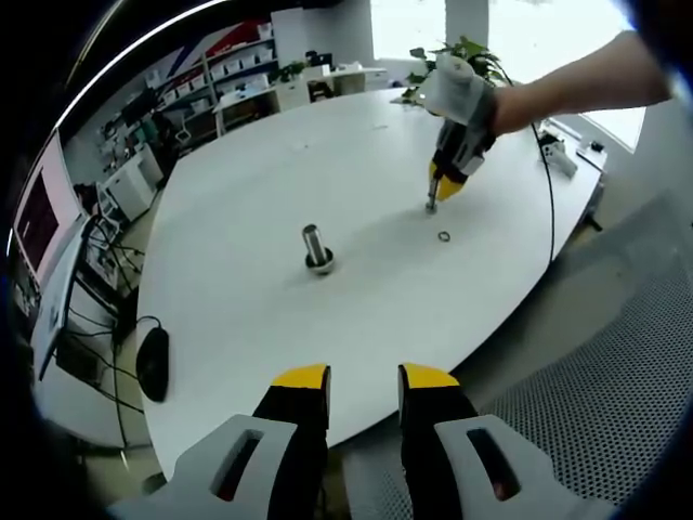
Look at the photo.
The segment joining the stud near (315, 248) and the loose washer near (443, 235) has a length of 18.1 centimetres.
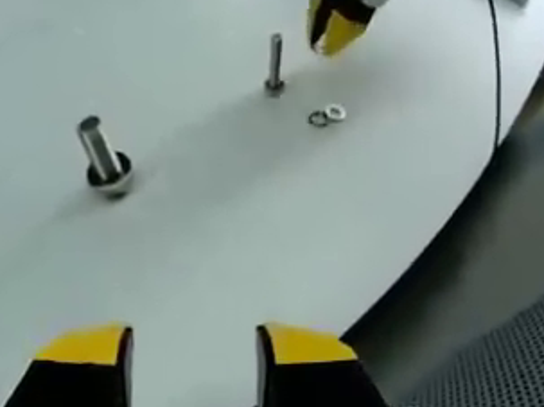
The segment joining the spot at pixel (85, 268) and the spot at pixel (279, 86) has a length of 22.9 centimetres.
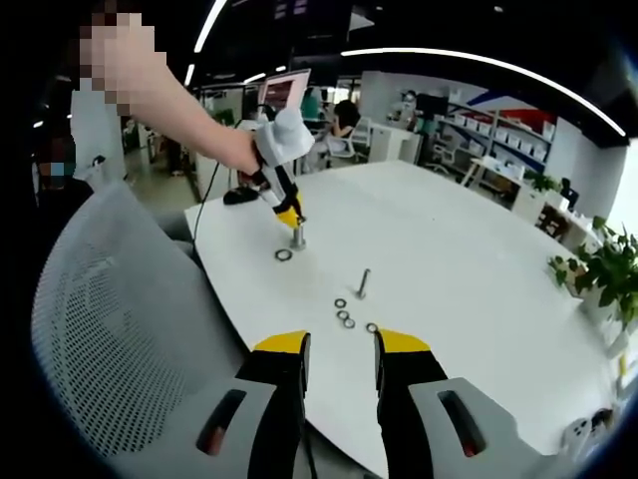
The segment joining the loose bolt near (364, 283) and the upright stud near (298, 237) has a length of 16.2 centimetres.
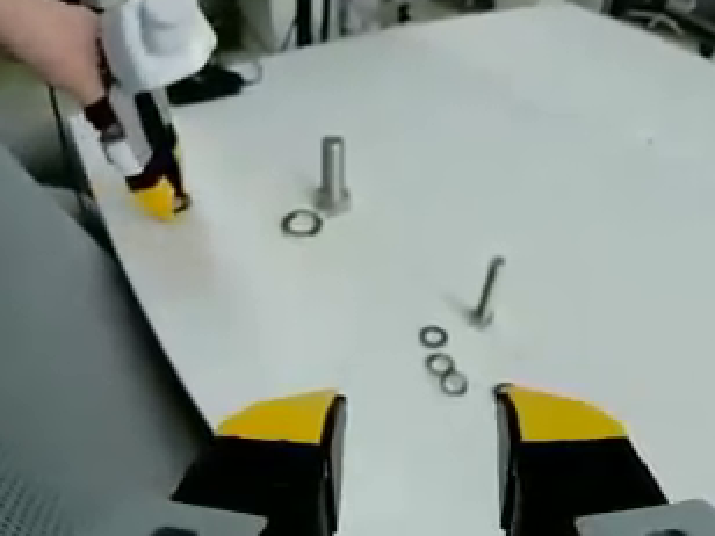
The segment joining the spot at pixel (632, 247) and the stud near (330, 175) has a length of 27.5 centimetres.
